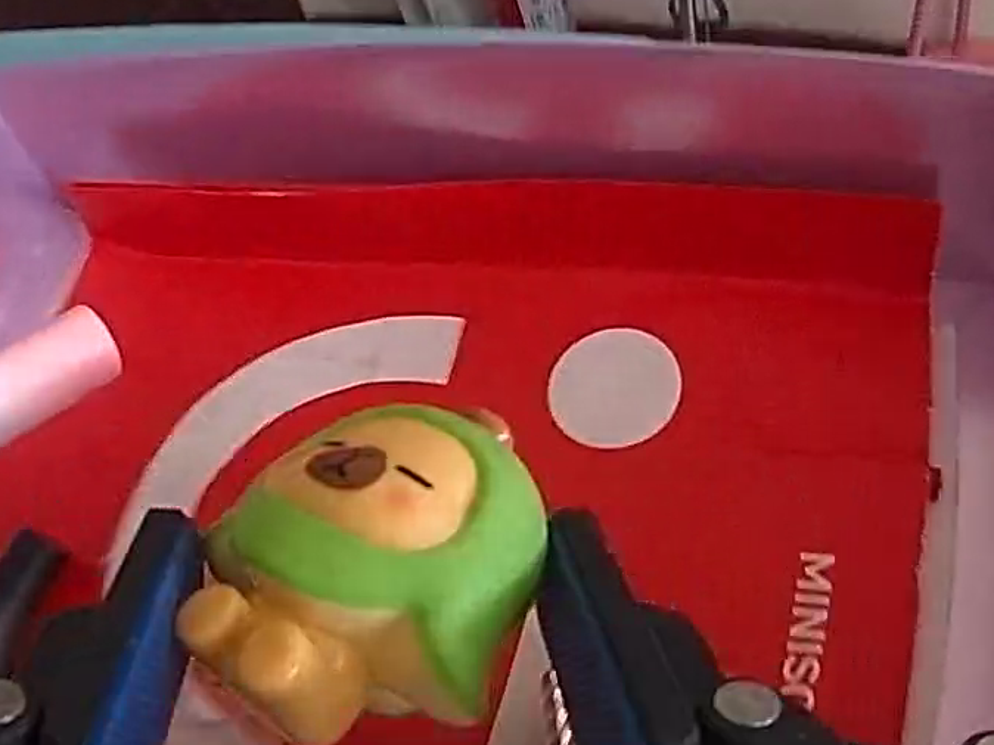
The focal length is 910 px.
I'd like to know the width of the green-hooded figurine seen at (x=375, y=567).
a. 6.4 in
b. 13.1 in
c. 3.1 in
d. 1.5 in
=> d
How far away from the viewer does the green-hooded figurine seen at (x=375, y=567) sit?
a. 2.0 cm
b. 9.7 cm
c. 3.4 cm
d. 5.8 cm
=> b
